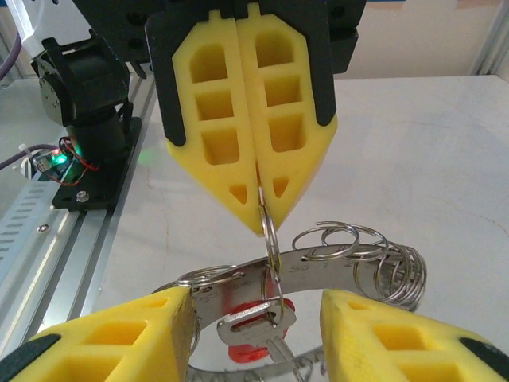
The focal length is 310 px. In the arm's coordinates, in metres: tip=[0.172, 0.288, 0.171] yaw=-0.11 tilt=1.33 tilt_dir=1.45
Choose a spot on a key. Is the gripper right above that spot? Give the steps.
Key: at (248, 326)
Spot straight below the gripper: (255, 339)
Gap right in the image ≈ -0.002 m
Gap up in the image ≈ 0.004 m
Image right, in the arm's axes = (cos(yaw), sin(yaw)) = (cos(-0.11), sin(-0.11)) = (0.994, -0.110)
Image up, in the arm's axes = (-sin(yaw), cos(yaw)) = (0.110, 0.994)
Move = gap right × image right + gap up × image up = -0.002 × (0.994, -0.110) + 0.004 × (0.110, 0.994) = (-0.002, 0.004) m
New position = tip + move = (0.172, 0.288) + (-0.002, 0.004) = (0.170, 0.292) m
Length of the move = √((-0.002)² + 0.004²) = 0.004 m
Lined up (within 0.02 m)? 0.004 < 0.02, so yes
